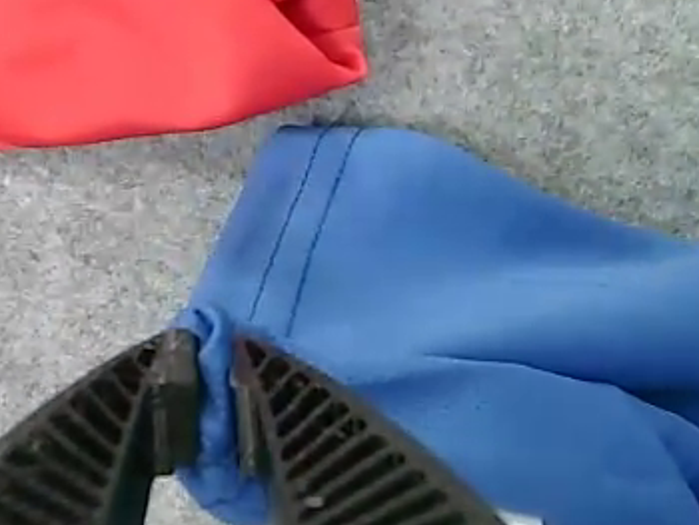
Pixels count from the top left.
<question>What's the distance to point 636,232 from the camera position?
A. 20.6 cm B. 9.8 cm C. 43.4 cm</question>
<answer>A.</answer>
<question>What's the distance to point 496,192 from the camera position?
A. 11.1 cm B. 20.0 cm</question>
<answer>B.</answer>
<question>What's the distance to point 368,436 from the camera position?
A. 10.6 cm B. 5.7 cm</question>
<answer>A.</answer>
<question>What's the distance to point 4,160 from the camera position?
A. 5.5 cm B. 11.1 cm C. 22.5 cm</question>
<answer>C.</answer>
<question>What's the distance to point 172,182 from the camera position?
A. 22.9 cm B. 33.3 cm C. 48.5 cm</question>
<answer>A.</answer>
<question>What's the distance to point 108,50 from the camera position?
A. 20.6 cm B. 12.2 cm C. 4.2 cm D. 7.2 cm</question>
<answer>A.</answer>
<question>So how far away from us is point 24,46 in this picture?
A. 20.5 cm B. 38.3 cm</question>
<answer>A.</answer>
